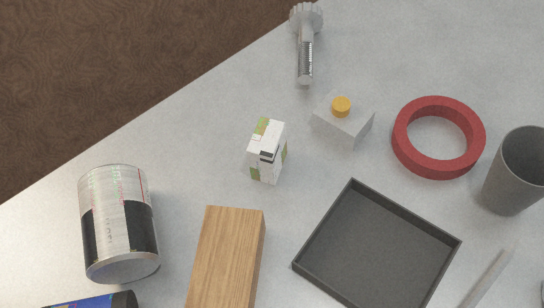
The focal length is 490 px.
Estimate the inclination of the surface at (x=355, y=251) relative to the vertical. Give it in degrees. 90
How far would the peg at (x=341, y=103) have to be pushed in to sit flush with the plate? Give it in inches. 0.6
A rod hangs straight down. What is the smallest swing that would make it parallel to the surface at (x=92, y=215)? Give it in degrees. 66
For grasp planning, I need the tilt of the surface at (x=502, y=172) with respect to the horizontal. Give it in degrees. 85
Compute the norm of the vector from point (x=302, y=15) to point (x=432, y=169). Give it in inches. 10.6
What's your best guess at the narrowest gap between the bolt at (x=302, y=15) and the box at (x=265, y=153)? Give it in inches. 3.6
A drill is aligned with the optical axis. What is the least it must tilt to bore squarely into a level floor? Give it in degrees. 30
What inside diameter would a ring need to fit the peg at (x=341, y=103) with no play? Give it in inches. 0.9
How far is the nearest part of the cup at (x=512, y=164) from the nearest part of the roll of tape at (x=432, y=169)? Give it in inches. 0.7
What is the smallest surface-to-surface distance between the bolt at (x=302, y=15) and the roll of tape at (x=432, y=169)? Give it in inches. 4.5
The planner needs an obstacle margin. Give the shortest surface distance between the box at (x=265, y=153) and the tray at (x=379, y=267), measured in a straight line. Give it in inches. 2.9
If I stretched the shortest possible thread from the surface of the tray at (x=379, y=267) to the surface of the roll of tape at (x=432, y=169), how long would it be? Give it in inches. 2.3
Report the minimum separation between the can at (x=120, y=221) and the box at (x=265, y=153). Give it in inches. 4.5
